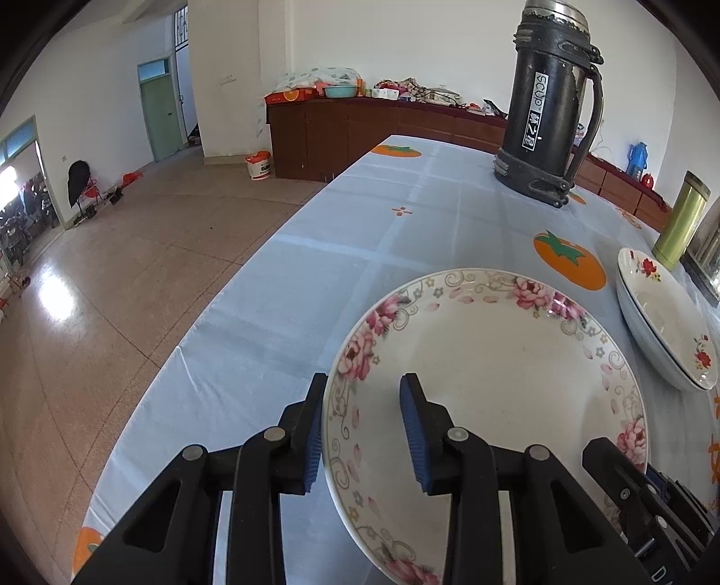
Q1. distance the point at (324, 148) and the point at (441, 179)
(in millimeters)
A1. Looks like 2086 mm.

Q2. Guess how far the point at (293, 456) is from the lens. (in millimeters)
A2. Maybe 70 mm.

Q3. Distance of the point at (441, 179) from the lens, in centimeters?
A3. Somewhere near 32.8 cm.

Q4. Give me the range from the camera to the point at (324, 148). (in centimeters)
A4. About 200.6 cm from the camera.

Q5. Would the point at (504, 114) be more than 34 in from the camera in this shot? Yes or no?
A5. Yes.

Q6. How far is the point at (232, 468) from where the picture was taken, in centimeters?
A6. I'd say 6.4 cm.

